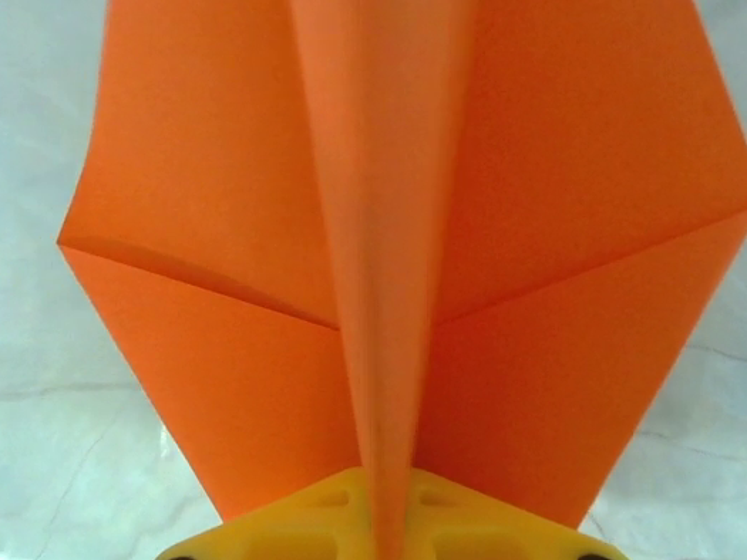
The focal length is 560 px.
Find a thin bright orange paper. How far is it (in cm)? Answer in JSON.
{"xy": [416, 206], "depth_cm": 8.5}
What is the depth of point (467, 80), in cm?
8.0
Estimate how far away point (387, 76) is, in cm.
8.1
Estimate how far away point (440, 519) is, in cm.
7.1
